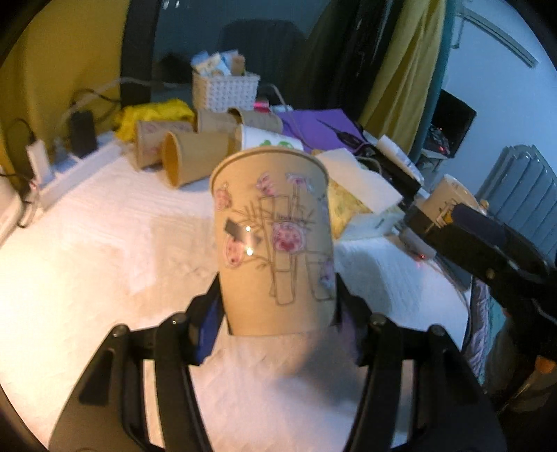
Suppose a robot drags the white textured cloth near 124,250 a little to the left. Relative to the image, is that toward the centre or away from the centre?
Away from the centre.
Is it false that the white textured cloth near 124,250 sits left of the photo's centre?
No.
